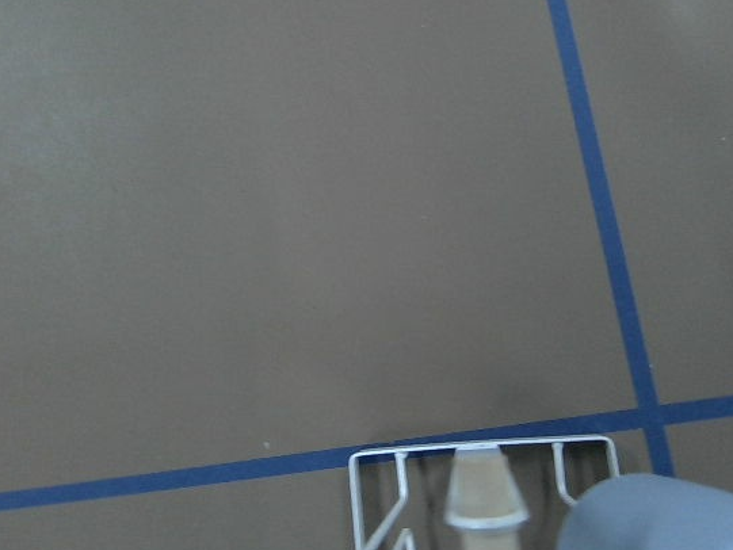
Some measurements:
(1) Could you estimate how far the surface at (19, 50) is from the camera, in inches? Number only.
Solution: 16.5
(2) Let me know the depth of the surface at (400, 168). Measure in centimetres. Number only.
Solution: 36.0
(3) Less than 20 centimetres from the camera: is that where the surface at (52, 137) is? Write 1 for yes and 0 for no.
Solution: 0
